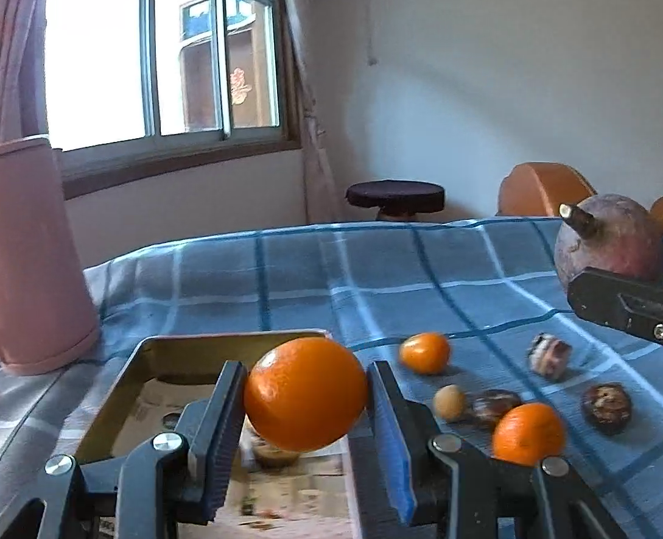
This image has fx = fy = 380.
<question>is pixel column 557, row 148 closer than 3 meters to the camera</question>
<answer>Yes.</answer>
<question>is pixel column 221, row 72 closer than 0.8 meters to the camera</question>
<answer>No.</answer>
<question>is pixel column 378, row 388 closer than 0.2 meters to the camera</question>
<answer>Yes.</answer>
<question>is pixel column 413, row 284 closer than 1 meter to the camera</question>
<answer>Yes.</answer>
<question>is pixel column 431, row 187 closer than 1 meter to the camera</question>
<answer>No.</answer>
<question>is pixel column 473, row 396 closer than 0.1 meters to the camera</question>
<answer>No.</answer>
